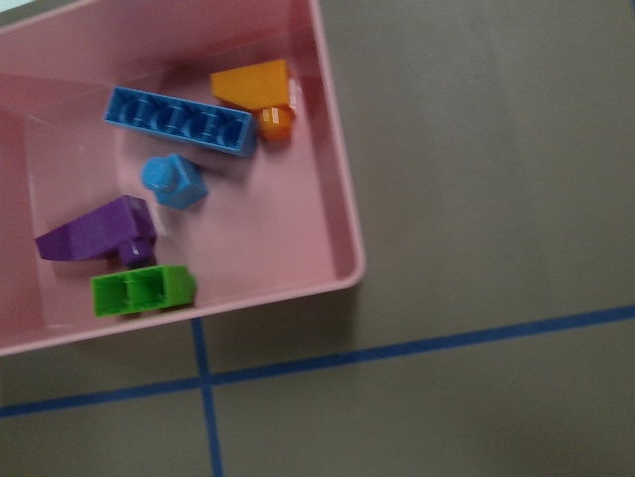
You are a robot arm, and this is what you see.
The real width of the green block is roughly 1.3 inches.
